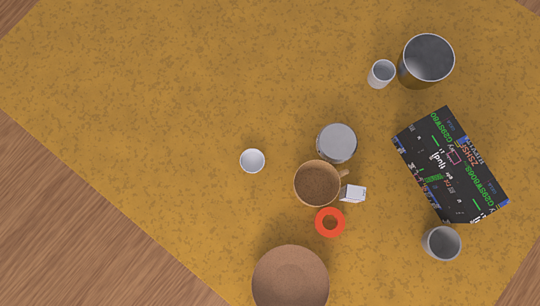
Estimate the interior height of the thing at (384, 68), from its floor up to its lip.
1.7 inches
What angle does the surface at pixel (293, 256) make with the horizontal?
28°
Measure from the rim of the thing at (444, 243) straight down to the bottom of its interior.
2.1 inches
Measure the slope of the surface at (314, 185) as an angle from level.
0°
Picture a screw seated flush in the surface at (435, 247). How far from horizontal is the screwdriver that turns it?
90°
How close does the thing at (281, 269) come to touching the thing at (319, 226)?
1.6 inches
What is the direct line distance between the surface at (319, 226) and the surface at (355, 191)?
4.3 inches
